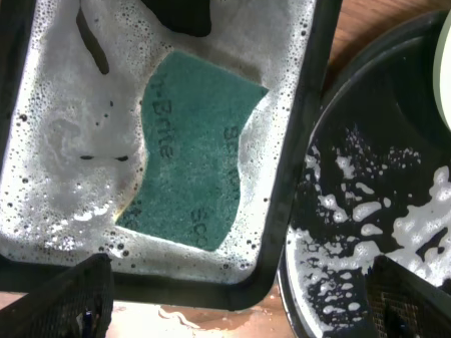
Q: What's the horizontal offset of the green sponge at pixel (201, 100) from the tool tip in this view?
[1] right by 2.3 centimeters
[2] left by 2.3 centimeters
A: 2
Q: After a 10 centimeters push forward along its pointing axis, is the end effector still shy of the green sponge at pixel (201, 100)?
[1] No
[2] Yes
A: 2
